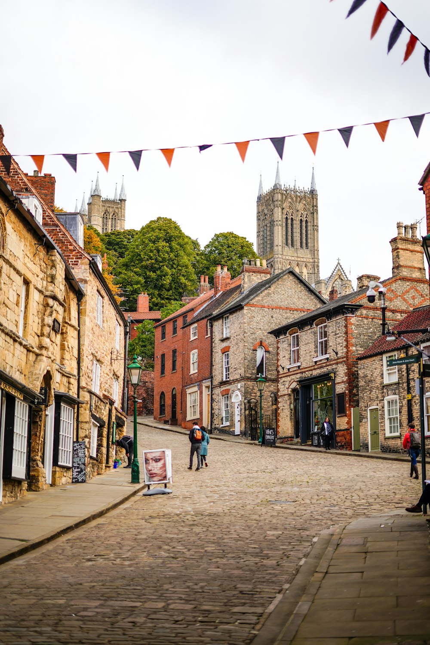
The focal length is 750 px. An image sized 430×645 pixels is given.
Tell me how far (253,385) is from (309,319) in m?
7.35

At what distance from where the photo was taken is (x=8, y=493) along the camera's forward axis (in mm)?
16391

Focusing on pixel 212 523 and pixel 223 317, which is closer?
pixel 212 523

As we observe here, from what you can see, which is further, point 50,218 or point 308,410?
point 308,410

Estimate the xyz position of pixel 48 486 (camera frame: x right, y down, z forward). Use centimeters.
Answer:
(-440, 432, 1983)

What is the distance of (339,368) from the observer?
3800 cm

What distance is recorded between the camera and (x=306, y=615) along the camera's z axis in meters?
7.48

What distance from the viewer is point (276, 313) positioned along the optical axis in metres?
48.2

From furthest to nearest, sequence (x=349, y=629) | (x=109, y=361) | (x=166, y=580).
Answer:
(x=109, y=361), (x=166, y=580), (x=349, y=629)

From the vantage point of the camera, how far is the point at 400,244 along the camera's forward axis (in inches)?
1551

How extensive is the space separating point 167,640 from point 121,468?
23.5 m

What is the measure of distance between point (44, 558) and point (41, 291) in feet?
31.9

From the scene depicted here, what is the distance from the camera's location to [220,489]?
766 inches

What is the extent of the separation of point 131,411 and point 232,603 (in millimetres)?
53833

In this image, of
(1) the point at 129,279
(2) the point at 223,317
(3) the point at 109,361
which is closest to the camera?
(3) the point at 109,361

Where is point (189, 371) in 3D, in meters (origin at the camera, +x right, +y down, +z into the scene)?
(-1.83, 3.53, 53.81)

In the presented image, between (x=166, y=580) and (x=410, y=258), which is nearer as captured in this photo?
(x=166, y=580)

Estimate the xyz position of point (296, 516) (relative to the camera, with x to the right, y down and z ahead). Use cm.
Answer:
(158, 375, 1448)

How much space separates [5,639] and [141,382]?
56343 millimetres

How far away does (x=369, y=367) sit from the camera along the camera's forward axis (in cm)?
3569

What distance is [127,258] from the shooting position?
74.9 m

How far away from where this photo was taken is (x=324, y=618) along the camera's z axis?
7.32m

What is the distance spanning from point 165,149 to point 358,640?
920cm
